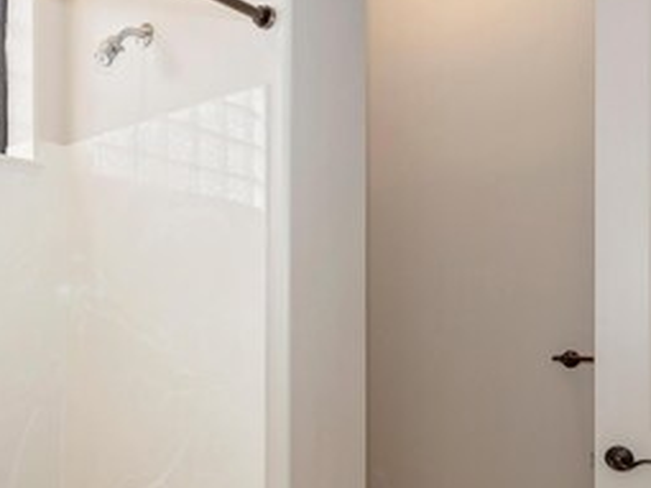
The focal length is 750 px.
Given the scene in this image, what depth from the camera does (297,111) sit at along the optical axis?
1576mm

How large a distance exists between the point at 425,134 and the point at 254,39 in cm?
120

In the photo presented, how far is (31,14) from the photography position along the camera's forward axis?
1980 millimetres

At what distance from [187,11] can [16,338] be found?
0.90 meters

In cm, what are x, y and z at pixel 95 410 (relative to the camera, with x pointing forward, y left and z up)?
(186, 60, -43)

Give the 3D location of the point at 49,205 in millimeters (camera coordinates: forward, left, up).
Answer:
(1933, 737, 103)

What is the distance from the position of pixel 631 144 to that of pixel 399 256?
858 millimetres

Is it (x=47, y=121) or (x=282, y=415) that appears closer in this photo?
(x=282, y=415)

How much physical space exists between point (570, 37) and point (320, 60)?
3.69 feet

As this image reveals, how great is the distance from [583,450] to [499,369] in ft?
1.12

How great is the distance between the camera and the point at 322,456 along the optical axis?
158 cm

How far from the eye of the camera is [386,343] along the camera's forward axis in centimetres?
275

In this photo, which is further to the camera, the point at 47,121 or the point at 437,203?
the point at 437,203

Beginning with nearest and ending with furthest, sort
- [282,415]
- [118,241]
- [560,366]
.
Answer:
[282,415], [118,241], [560,366]

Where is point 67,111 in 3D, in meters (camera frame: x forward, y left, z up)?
(2.01, 0.71, 0.36)

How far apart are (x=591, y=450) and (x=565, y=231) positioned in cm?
65

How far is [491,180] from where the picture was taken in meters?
2.57

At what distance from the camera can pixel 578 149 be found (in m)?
2.43

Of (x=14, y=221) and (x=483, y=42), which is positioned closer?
(x=14, y=221)

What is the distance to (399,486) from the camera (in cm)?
265

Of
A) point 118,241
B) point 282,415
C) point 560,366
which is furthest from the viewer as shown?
point 560,366

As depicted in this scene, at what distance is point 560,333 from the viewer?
7.88ft

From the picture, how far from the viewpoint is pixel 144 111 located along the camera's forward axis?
1812 mm
